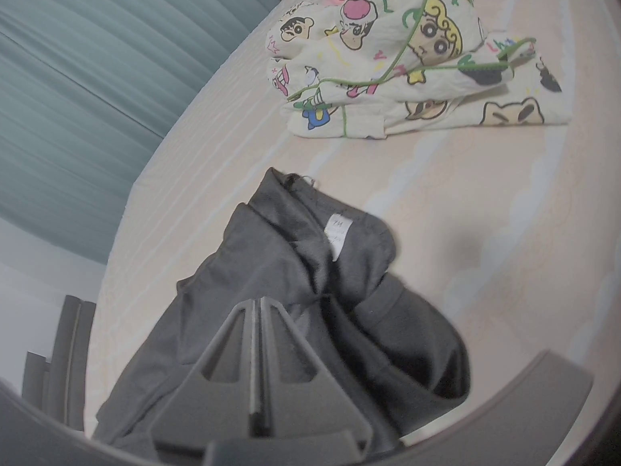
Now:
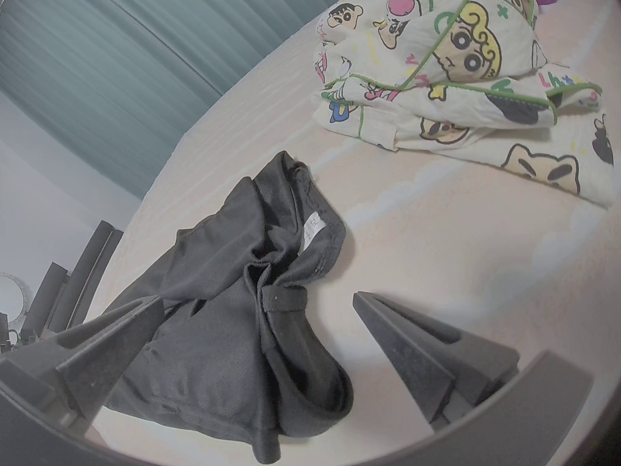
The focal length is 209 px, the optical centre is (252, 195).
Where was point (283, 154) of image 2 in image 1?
[272, 170]
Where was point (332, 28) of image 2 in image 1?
[288, 42]
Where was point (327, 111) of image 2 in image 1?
[302, 120]
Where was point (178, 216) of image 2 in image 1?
[160, 269]
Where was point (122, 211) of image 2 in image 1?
[85, 280]
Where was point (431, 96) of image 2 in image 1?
[411, 81]
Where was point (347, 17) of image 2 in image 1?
[298, 30]
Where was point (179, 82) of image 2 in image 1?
[117, 131]
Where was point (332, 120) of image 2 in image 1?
[311, 126]
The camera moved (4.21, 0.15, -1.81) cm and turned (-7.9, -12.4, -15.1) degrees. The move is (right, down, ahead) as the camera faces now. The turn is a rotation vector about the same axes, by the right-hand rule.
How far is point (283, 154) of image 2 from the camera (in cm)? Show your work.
Same point in image 1: (272, 170)
Lens distortion: small
Without the rotation = (272, 170) rotated by (7.9, 12.4, 15.1) degrees = (330, 151)
Disparity in x = 330 - 283 = 47 px
Pixels from centre = 330 - 252 = 78 px
Depth = (focal length · move right - pixels from centre · move ahead) / disparity = (209 · 4.21 - 78 · (-1.81)) / 47 = (879.89 - (-141.18)) / 47 = 1021.07 / 47 = 21.7 cm
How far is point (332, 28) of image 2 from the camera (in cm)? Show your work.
Same point in image 1: (288, 42)
Lens distortion: too large to triangulate
Depth ≈ 18.4 cm
